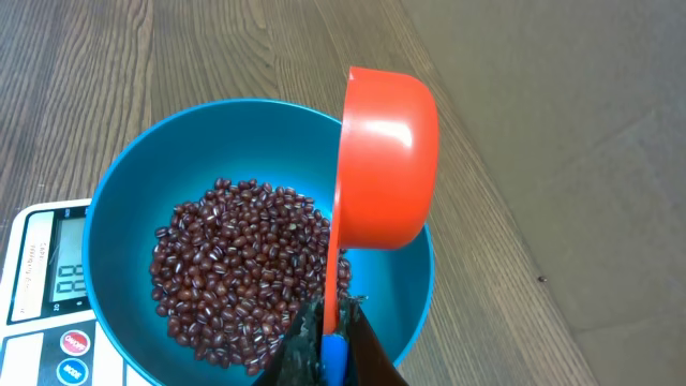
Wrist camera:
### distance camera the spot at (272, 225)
22.9 cm

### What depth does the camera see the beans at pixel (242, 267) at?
20.7 cm

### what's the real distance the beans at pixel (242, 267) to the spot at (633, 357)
33.5 cm

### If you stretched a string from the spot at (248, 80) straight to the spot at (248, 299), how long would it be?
24.6 cm

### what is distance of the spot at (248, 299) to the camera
19.7 cm

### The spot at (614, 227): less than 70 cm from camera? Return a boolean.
true

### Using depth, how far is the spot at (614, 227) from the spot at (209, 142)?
34.3 cm

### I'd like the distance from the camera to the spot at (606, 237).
31.3 cm

